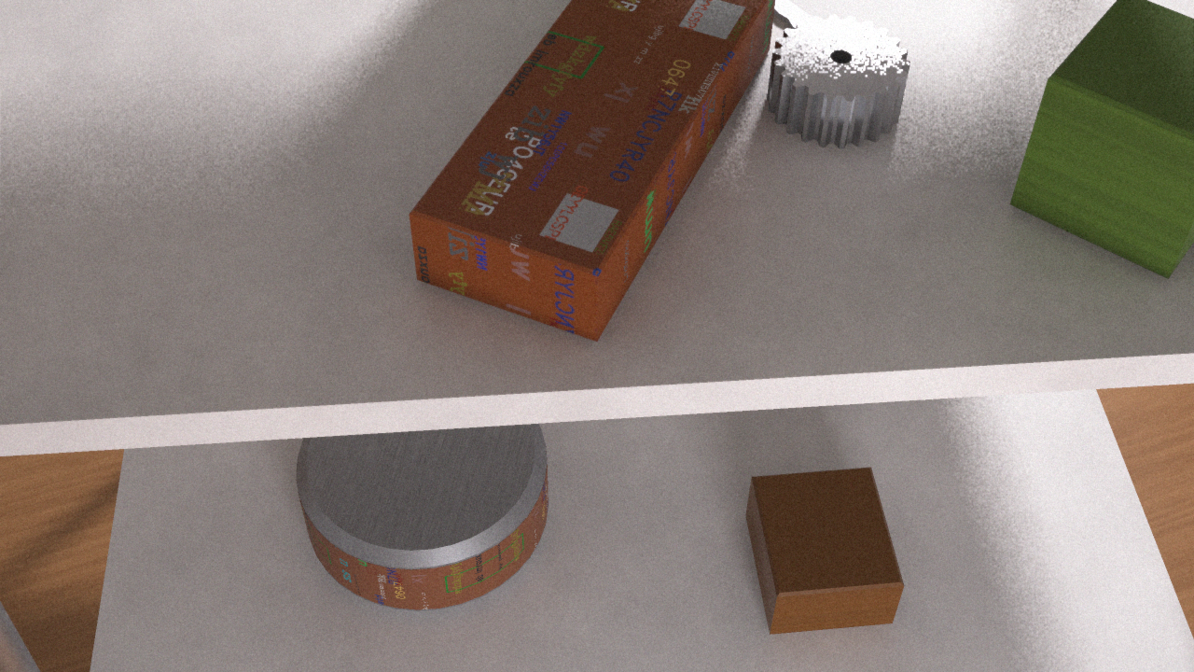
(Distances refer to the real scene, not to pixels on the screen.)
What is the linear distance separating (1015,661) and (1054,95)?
218 mm

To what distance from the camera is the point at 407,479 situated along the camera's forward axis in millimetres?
493

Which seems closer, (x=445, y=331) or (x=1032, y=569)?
(x=445, y=331)

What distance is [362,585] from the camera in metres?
0.491

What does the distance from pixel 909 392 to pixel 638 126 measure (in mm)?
92

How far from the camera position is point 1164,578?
0.511m

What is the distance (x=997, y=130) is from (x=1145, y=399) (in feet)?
1.488

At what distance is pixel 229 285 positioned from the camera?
360 mm

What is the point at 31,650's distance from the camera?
0.697 meters

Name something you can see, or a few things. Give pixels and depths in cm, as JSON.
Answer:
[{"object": "box", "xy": [588, 156], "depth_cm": 35.6}, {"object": "gear", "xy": [837, 81], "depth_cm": 38.7}]

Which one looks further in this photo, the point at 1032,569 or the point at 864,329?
the point at 1032,569

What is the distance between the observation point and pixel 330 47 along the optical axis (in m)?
0.421

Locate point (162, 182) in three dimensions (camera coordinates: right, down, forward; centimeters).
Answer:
(-11.3, -4.0, 38.3)

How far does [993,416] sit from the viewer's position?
0.557 m

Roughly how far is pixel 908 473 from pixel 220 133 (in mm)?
278

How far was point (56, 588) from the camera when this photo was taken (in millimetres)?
719

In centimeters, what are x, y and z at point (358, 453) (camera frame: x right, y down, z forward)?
(-8.1, 4.0, 50.0)

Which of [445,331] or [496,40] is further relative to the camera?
[496,40]
